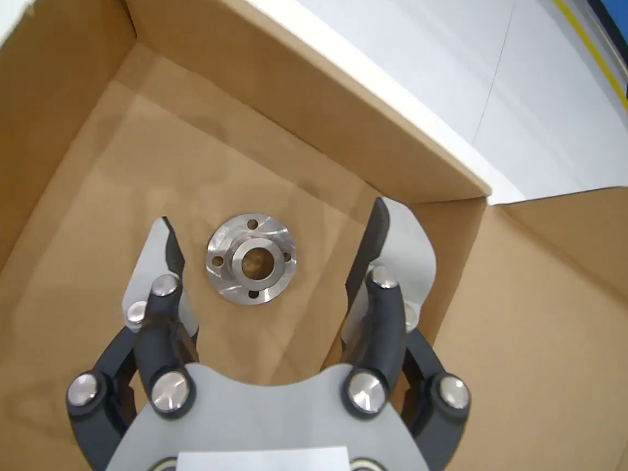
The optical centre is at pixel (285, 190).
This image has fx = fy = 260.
Taking the camera as the origin, where is the round steel flange? Express it as x, y, z in cm along x right, y down, z forward. Answer: (-1.9, 3.5, 15.2)
